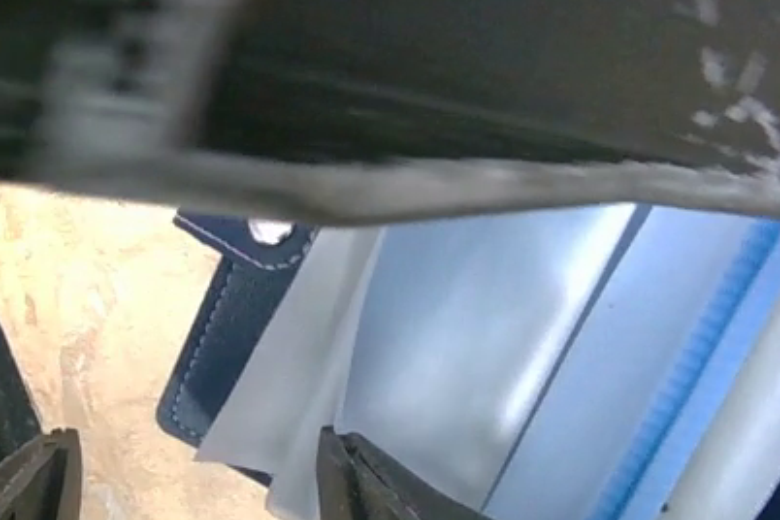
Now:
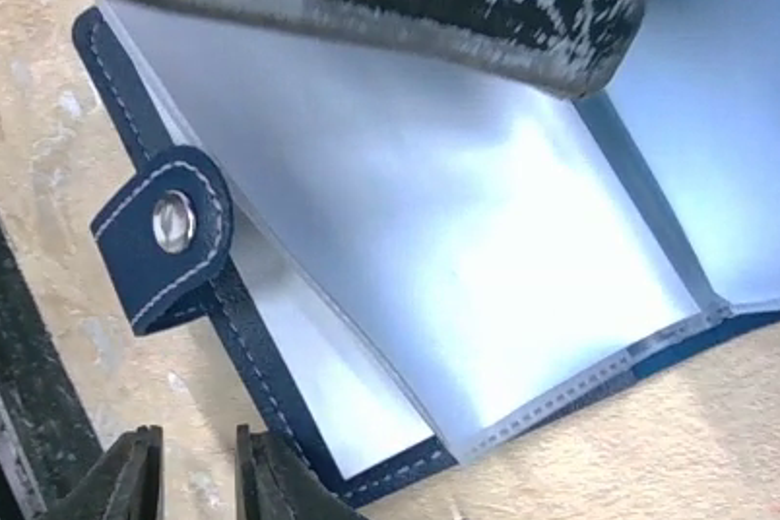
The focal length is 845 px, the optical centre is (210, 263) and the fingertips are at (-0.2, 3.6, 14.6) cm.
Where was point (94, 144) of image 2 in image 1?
[114, 338]
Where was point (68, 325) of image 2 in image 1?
[85, 489]
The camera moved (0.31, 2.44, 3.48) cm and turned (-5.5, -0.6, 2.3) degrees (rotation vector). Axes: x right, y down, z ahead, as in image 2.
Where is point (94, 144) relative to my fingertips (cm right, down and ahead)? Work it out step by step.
Same point in image 1: (114, 338)
Lens distortion: small
With the camera's turn undone = (114, 338) rotated by (5.5, 0.6, -2.3) degrees = (125, 260)
Disparity in y = 260 - 144 = 116 px
Pixels from centre = 260 - 263 = -3 px
Depth = (focal length * move down - pixels from centre * move ahead) / disparity = (845 * 2.44 - (-3) * 3.48) / 116 = (2061.8 - (-10.44)) / 116 = 2072.24 / 116 = 17.9 cm
Right of the camera = (x - centre x) * depth / focal length = (94 - 210) * 17.9 / 845 = -2.5 cm
Down from the camera = (y - centre y) * depth / focal length = (144 - 263) * 17.9 / 845 = -2.5 cm
Offset = (right, down, depth) - fingertips = (-2.5, -2.5, 17.9) - (-0.2, 3.6, 14.6) = (-2.3, -6.1, 3.3) cm
Between the fingers? no
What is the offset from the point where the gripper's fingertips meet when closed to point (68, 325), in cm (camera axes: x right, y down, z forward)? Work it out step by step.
Same point in image 1: (85, 489)
Lens distortion: small
With the camera's turn undone = (85, 489) rotated by (5.5, 0.6, -2.3) degrees = (104, 408)
Disparity in y = 408 - 325 = 83 px
Pixels from centre = 408 - 263 = 145 px
Depth = (focal length * move down - pixels from centre * move ahead) / disparity = (845 * 2.44 - 145 * 3.48) / 83 = (2061.8 - 504.6) / 83 = 1557.2 / 83 = 18.8 cm
Right of the camera = (x - centre x) * depth / focal length = (68 - 210) * 18.8 / 845 = -3.2 cm
Down from the camera = (y - centre y) * depth / focal length = (325 - 263) * 18.8 / 845 = 1.4 cm
Offset = (right, down, depth) - fingertips = (-3.2, 1.4, 18.8) - (-0.2, 3.6, 14.6) = (-3.0, -2.2, 4.2) cm
Between the fingers? no
